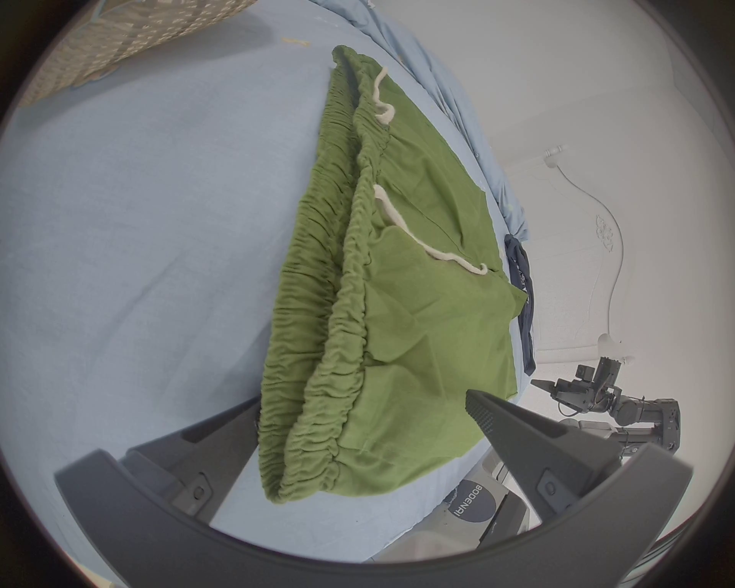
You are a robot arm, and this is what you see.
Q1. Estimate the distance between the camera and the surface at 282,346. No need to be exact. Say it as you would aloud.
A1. three inches

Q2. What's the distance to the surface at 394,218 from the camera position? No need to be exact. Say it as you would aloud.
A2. five inches

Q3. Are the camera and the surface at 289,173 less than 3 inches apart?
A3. nope

